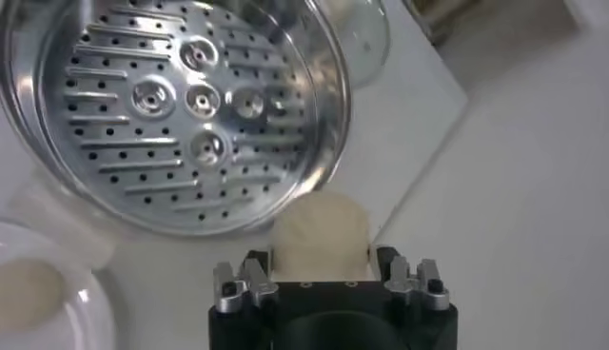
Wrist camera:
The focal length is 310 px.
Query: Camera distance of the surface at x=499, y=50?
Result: Approx. 895 mm
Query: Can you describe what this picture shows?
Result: Your gripper is at a pale, rounded, dough-like item beside a round metal pan with a perforated base, with a similar pale item on a white plate at the lower left, all on a white surface.
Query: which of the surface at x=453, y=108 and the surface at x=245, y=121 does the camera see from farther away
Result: The surface at x=453, y=108
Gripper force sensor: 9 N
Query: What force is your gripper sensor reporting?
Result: 9 N.
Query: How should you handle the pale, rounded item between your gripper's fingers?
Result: Hold it gently with light force, since it looks soft and could be squashed.
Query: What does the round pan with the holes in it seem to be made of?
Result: It seems to be made of shiny metal, probably stainless steel.
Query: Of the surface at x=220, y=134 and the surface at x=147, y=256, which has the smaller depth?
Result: The surface at x=220, y=134
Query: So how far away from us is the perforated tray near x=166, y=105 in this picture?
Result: Approx. 322 mm
